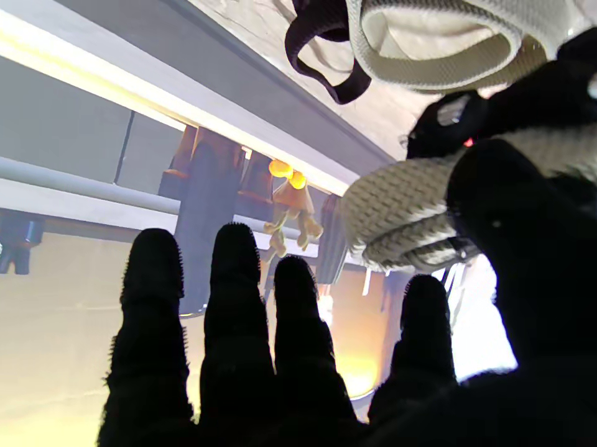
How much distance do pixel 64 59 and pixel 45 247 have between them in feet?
0.611

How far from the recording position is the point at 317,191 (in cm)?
66.0

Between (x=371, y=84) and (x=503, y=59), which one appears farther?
(x=371, y=84)

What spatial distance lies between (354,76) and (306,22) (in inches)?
6.67

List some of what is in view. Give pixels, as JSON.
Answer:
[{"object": "roll", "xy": [397, 211]}]

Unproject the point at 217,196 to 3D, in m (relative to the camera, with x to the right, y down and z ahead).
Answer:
(-0.115, -0.039, 0.485)

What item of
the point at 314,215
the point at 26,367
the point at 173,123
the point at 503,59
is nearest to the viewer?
the point at 503,59

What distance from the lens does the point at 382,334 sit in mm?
980

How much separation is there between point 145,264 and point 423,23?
32.1 cm

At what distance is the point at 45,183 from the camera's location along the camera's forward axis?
32.9 cm

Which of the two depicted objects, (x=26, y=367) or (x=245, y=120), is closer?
(x=26, y=367)

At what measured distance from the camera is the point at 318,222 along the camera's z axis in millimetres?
675

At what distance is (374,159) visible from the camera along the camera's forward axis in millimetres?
795

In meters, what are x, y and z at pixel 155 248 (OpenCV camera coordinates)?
(-0.049, 0.008, 0.117)

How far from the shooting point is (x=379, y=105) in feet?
1.790

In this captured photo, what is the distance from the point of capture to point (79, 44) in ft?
1.105

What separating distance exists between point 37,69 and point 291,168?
1.215ft

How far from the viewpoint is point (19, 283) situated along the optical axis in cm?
32.3
